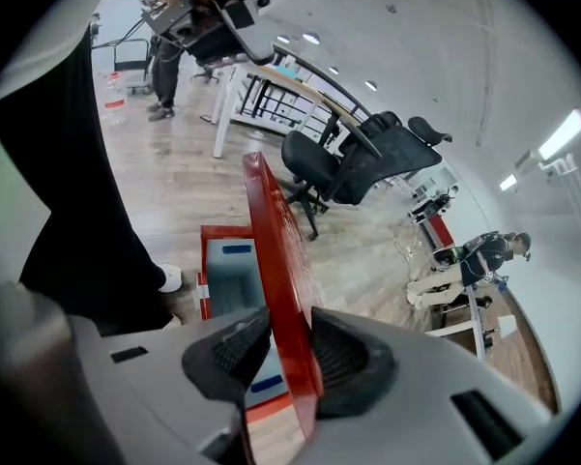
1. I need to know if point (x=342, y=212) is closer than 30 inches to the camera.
No.
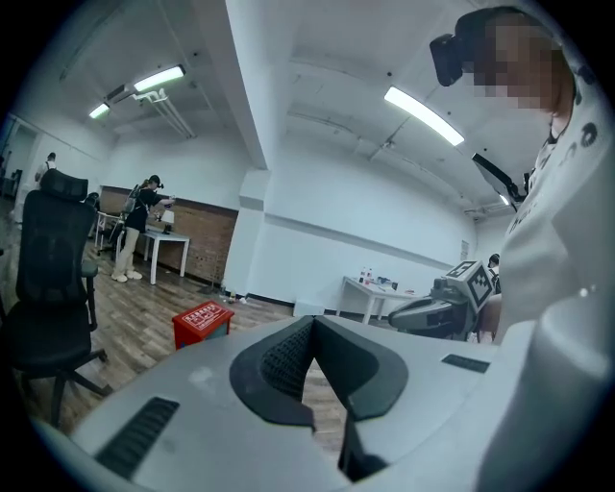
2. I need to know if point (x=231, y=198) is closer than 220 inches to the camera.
Yes.
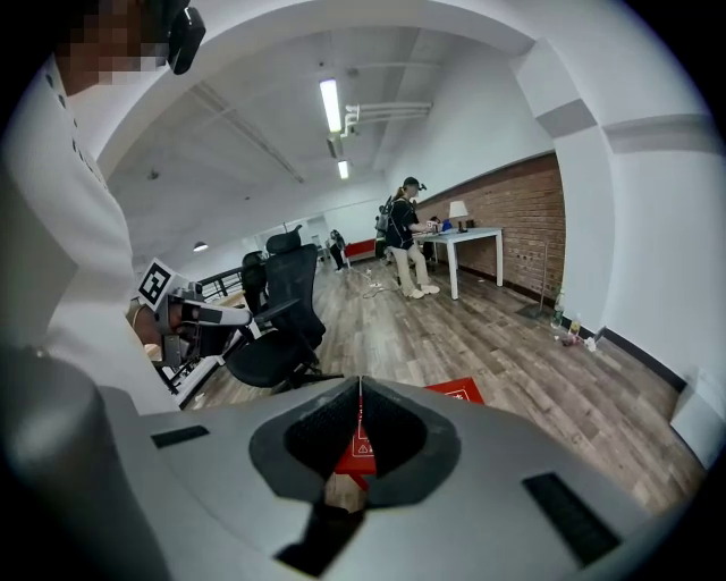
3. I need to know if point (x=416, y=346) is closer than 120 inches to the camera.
Yes.
